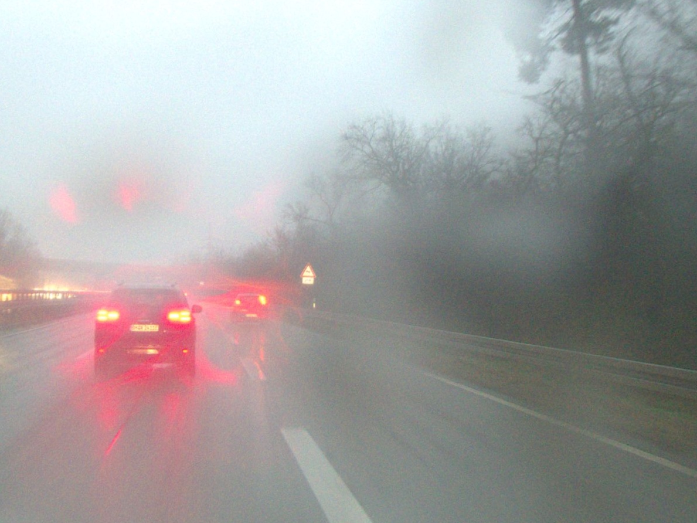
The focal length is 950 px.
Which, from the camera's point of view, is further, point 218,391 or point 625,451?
point 218,391

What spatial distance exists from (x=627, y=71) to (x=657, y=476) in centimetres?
1881

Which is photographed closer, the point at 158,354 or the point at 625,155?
the point at 158,354

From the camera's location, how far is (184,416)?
51.0ft

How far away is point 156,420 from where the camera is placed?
15.5m

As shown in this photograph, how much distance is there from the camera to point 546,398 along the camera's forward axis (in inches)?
551

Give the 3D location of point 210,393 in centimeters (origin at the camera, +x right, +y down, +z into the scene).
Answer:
(-232, 209, 1566)

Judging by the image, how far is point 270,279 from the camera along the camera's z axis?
5045 cm

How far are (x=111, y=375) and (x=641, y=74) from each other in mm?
16872

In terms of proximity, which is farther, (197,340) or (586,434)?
(197,340)

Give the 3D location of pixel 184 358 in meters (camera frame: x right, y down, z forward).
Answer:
(-2.75, 1.55, 15.73)

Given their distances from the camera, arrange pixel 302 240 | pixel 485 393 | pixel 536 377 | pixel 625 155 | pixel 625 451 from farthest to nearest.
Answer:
1. pixel 302 240
2. pixel 625 155
3. pixel 536 377
4. pixel 485 393
5. pixel 625 451

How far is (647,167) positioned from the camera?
84.7 feet

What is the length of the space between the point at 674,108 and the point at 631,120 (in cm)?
113

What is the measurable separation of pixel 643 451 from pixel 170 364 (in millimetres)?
8307

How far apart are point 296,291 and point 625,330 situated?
2272 centimetres

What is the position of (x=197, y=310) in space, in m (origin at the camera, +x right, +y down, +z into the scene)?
(-2.55, 0.78, 15.80)

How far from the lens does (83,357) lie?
1536 centimetres

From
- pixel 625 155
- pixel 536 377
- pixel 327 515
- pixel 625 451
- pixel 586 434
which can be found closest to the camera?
pixel 327 515

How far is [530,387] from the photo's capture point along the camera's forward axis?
15863 millimetres

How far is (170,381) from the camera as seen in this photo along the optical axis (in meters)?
15.6

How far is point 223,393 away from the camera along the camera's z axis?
15.8 meters

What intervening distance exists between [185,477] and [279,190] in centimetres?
4337
